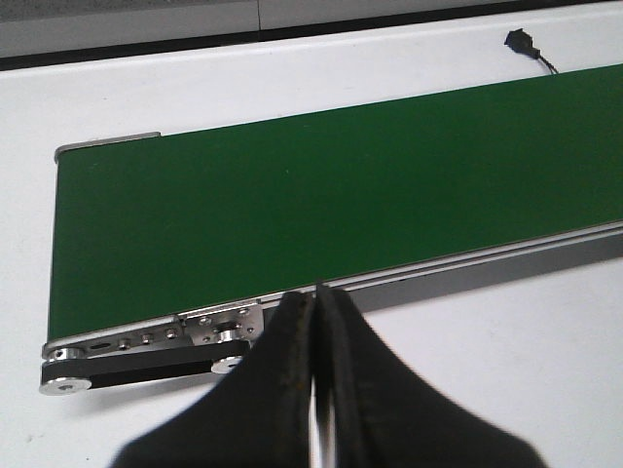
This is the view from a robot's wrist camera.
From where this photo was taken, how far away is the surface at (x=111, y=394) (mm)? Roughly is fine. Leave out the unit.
336
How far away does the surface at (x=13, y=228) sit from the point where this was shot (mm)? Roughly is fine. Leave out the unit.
406
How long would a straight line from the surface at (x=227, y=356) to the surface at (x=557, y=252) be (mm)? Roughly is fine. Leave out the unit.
288
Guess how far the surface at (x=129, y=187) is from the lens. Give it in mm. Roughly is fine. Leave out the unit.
347
